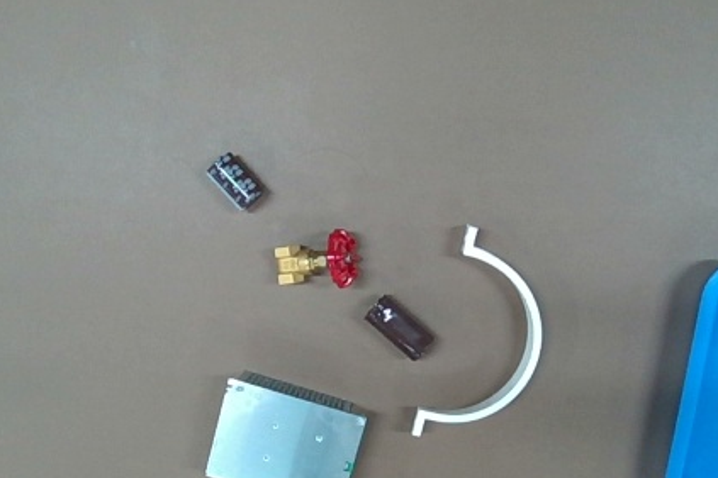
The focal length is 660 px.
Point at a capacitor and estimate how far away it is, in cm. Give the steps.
Pixel: (238, 182)
Edges: (215, 160), (256, 201)
Apparent span = √((256 - 215)² + (201 - 160)²) = 58 px
True span ≈ 5.1 cm
Depth = focal length · true span / apparent span = 660 · 5.1 / 58 = 58.0 cm
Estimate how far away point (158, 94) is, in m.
0.597
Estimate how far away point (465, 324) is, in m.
0.612
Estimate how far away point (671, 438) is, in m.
0.615
